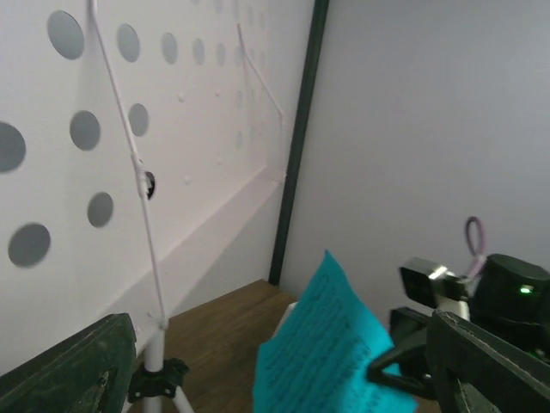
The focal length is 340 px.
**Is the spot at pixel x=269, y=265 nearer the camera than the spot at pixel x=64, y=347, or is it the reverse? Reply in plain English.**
I'd say the spot at pixel x=64, y=347.

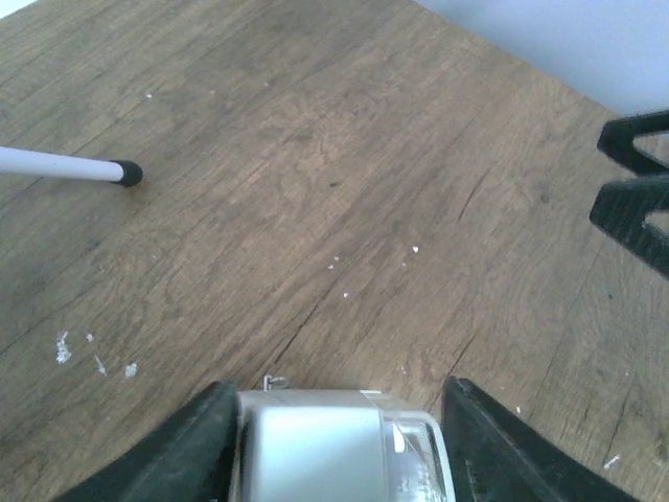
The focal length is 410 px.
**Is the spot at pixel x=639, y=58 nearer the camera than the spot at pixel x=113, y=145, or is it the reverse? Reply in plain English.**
I'd say the spot at pixel x=113, y=145.

